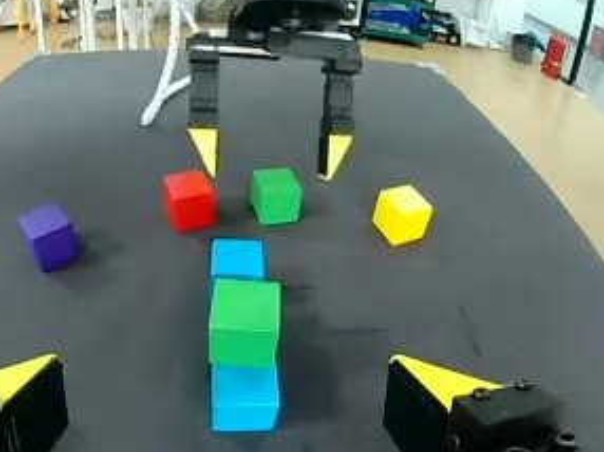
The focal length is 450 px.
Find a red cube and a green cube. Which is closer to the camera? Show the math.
Red cube: at (189, 191), depth ≈ 31.5 cm
Green cube: at (243, 311), depth ≈ 19.0 cm
Compare the depths: 19.0 < 31.5
Closer: green cube
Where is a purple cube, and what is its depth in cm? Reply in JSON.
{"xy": [47, 227], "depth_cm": 27.3}
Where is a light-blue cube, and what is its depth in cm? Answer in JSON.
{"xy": [243, 391], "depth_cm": 18.9}
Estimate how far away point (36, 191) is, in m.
0.356
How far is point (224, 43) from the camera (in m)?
0.316
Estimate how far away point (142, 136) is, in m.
0.437
